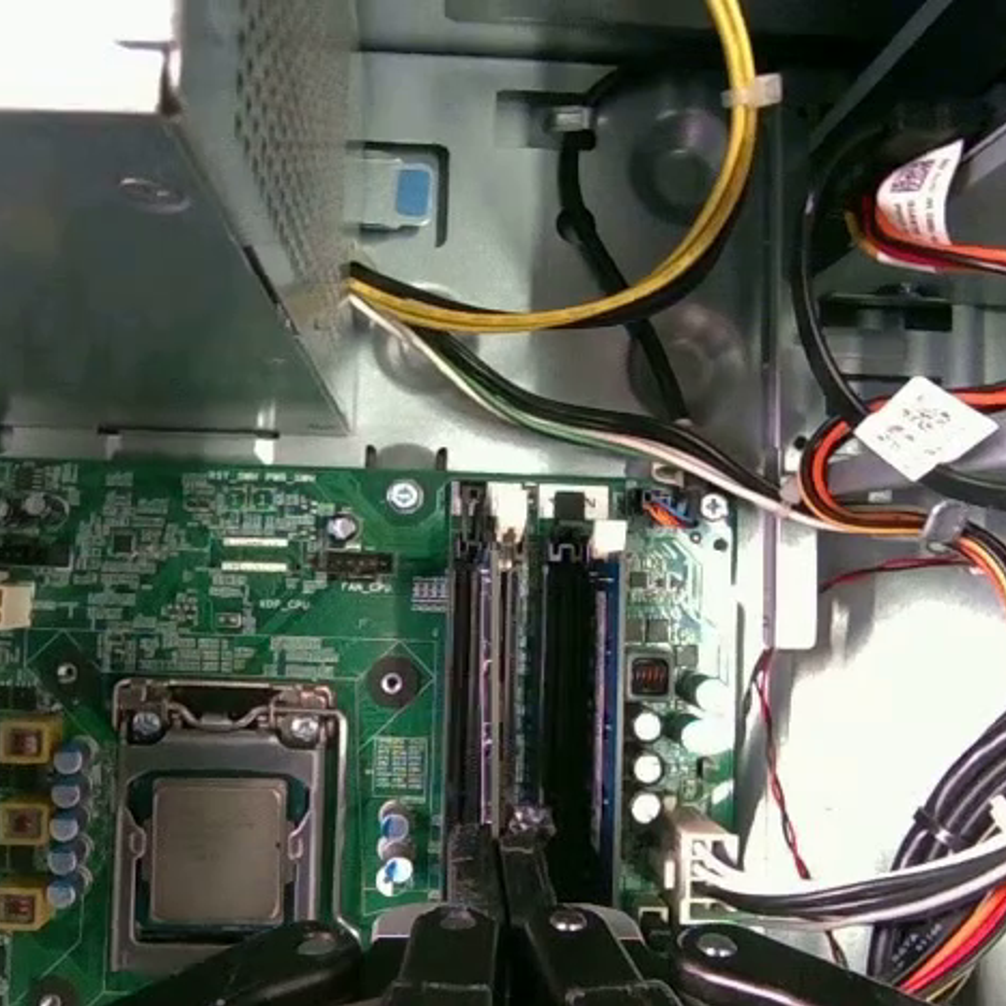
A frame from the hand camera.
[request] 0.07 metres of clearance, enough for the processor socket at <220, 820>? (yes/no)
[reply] yes
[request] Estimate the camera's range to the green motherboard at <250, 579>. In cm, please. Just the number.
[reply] 19.8
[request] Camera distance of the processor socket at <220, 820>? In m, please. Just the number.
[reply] 0.190
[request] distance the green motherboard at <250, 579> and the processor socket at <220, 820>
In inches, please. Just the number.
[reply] 2.1
